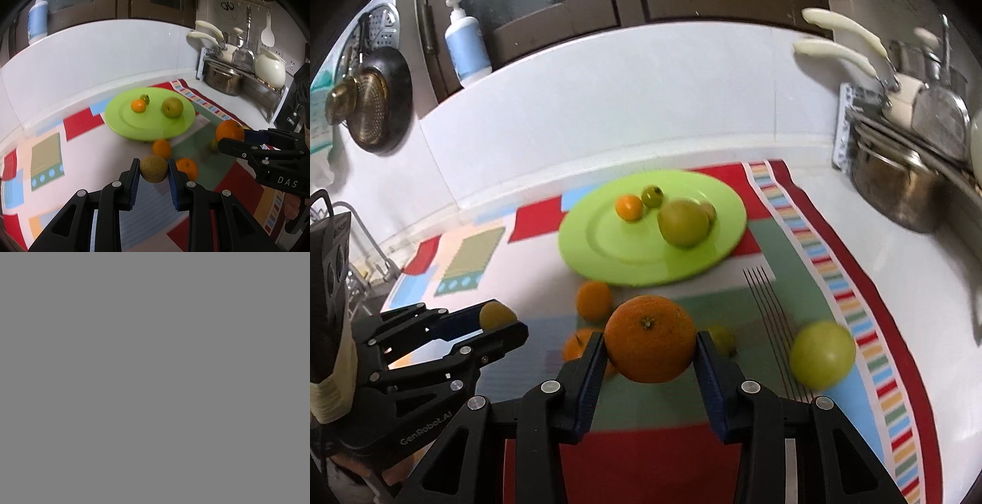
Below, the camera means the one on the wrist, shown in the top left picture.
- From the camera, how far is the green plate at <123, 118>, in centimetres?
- Roughly 27.0 centimetres.
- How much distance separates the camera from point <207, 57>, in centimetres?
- Roughly 40.4 centimetres from the viewpoint.
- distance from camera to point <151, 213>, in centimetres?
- 13.6 centimetres or so.
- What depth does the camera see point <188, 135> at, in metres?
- It's 0.246 metres away.
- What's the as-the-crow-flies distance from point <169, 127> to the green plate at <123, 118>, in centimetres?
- They're about 10.8 centimetres apart.
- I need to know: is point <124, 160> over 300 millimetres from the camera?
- nope
